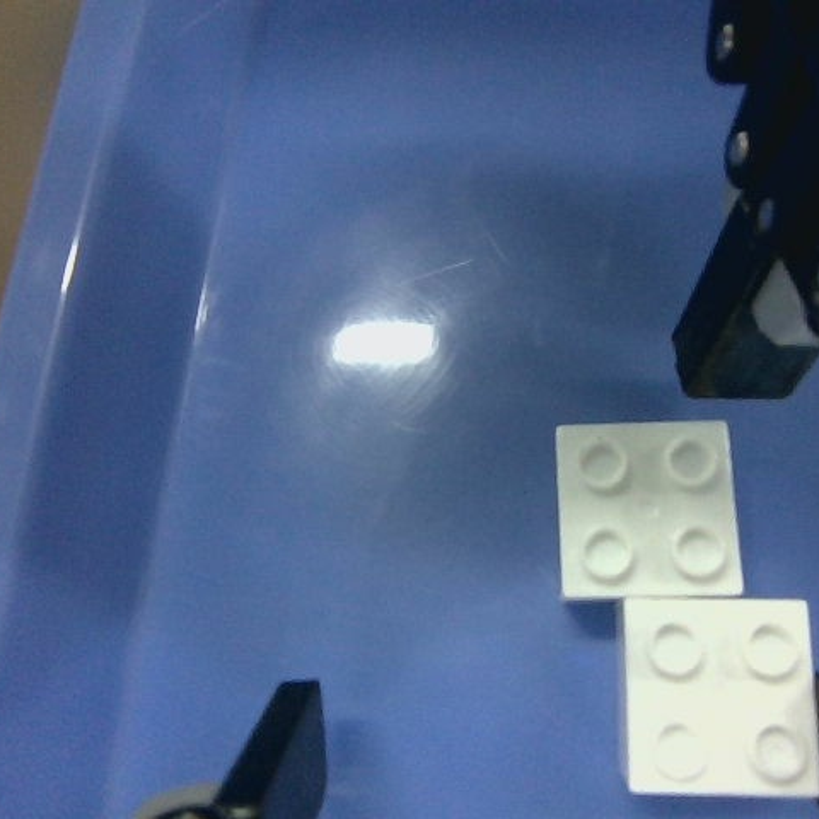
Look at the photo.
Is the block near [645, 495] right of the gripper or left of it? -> Right.
